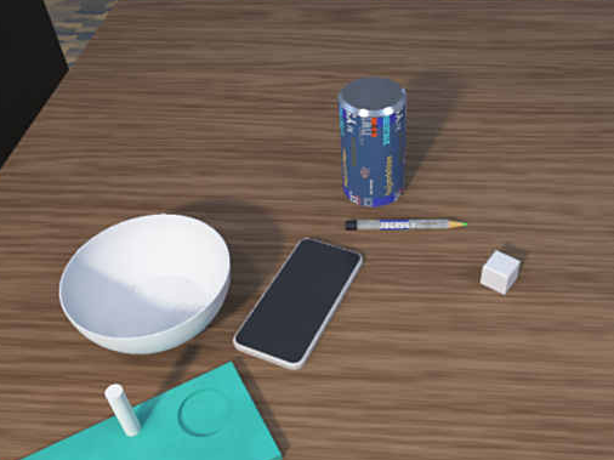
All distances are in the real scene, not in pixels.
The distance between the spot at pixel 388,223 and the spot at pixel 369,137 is 0.09 metres.
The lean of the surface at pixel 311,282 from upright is 90 degrees.
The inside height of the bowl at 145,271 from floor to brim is 0.05 metres.
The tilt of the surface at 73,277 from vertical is 11 degrees.
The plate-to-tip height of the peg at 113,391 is 0.05 metres.
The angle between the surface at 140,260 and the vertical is 37 degrees.
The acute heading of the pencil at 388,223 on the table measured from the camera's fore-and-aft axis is 82 degrees.
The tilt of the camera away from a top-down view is 46 degrees.
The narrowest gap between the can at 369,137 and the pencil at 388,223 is 0.02 metres.
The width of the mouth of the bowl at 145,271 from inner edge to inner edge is 0.14 metres.
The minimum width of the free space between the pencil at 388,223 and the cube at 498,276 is 0.06 metres.
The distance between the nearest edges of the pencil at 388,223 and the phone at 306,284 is 0.03 metres.
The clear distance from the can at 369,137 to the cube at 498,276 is 0.13 metres.
